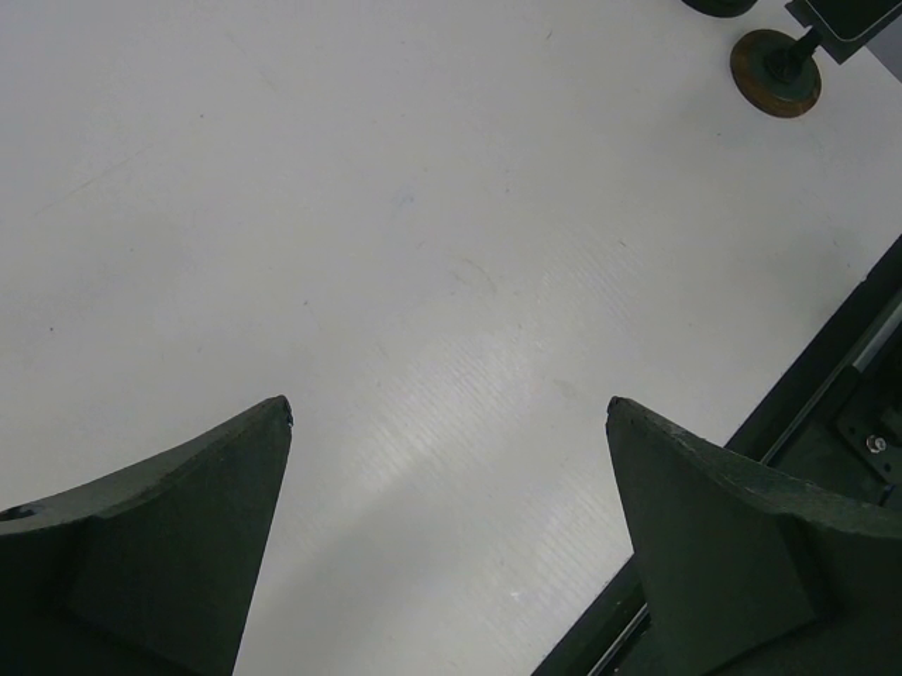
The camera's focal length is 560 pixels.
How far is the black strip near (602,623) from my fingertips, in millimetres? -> Close to 304 millimetres.
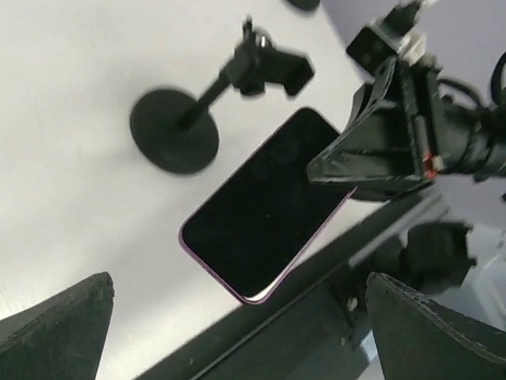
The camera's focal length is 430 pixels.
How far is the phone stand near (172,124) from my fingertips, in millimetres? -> Close to 383 millimetres.
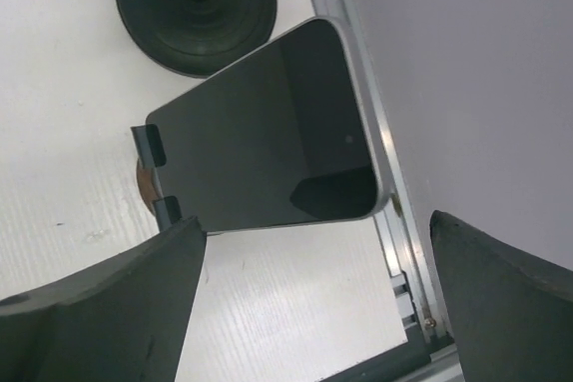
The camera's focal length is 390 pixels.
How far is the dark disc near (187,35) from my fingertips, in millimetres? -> Close to 192 millimetres.
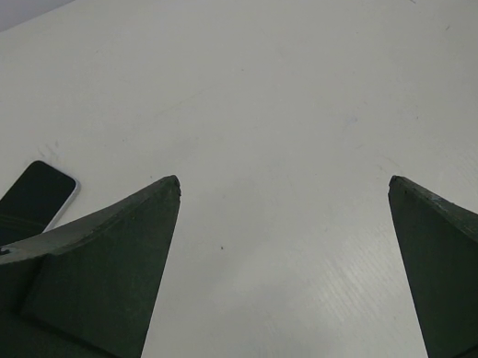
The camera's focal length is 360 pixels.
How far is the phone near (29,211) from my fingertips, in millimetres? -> Close to 383 millimetres.
